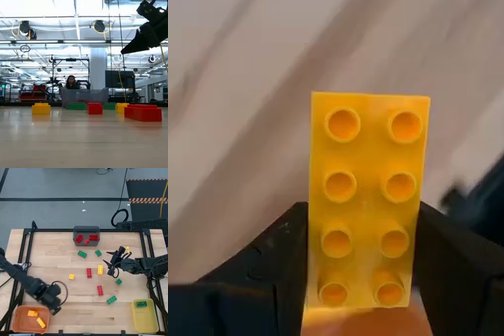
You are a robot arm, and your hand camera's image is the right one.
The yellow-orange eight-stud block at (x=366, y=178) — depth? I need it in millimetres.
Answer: 88 mm
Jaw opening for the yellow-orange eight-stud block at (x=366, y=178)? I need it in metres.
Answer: 0.031 m
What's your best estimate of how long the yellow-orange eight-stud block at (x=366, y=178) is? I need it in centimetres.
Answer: 6.1 cm
